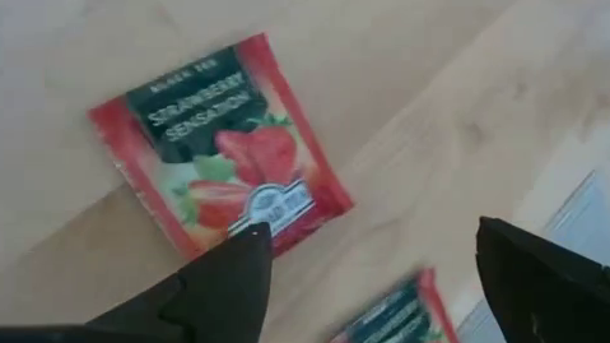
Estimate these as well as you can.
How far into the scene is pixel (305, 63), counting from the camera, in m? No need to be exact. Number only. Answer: 0.16
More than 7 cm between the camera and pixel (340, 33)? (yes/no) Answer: Yes
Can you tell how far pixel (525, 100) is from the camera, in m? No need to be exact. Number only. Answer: 0.22
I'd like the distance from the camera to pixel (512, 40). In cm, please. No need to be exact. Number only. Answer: 22
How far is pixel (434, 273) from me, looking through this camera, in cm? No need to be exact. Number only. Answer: 19
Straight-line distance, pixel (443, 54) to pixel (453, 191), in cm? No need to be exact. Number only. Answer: 7
